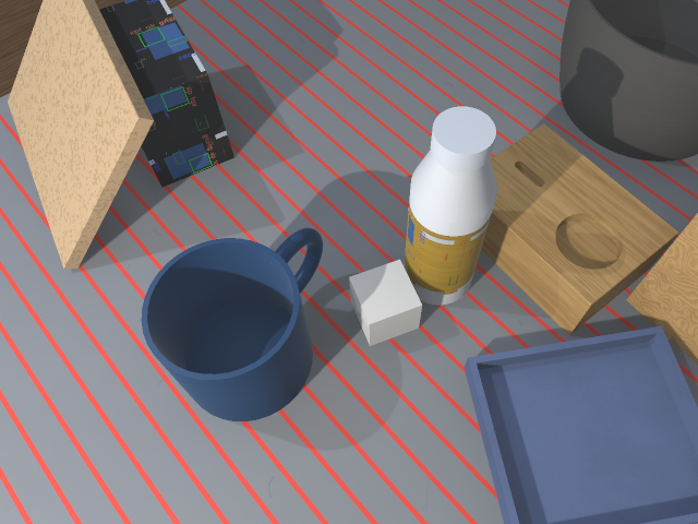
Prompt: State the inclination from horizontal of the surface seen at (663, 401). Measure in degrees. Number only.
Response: 0

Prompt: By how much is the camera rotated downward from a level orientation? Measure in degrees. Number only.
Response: 60

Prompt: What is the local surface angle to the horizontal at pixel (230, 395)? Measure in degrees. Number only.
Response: 90

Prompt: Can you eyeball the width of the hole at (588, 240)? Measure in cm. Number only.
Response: 4.0

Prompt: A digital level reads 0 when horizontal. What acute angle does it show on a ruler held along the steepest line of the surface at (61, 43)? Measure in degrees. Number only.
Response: 48

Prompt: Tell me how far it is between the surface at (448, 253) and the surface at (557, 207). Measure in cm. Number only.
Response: 9.0

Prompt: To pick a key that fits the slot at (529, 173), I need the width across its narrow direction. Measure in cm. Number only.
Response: 0.7

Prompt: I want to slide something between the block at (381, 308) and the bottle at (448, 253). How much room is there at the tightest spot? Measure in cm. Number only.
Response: 0.5

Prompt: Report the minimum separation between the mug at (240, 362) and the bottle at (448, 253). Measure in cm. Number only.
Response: 5.1

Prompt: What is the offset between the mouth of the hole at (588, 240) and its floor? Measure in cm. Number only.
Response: 0.7

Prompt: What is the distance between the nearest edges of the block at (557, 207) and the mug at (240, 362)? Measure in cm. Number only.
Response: 9.7

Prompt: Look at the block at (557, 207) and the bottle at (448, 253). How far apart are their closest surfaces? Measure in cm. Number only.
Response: 1.4

